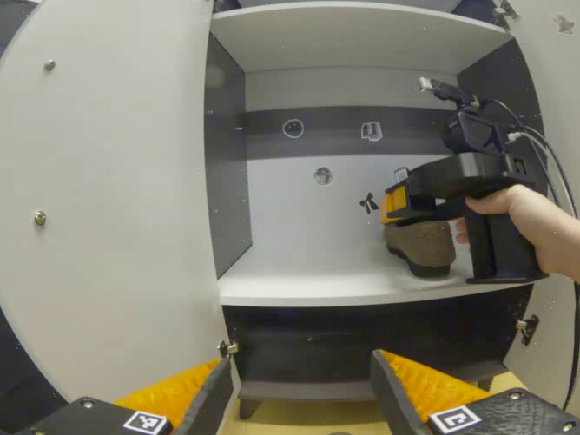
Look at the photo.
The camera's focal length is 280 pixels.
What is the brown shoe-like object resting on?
A white cabinet shelf
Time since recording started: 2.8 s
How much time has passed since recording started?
2.8 seconds have passed since recording started.
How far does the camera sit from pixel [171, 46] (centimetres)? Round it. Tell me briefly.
It's about 20 centimeters away.
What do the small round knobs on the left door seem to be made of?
Shiny metal
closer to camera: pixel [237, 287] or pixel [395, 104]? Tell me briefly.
Pixel [237, 287] is closer.
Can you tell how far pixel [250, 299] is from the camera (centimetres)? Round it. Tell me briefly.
About 32 centimeters.
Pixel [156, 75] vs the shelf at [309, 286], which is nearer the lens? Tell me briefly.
It's pixel [156, 75].
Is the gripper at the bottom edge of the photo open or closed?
Open
